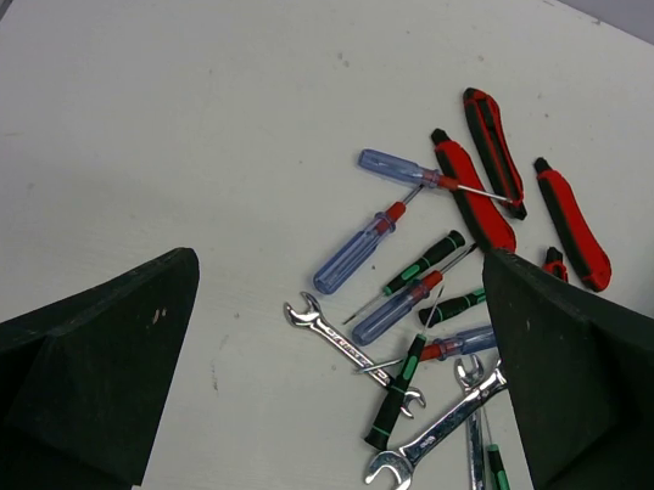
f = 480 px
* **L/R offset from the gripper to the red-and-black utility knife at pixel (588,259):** 0.251 m to the right
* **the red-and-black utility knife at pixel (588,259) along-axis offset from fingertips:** 0.190 m
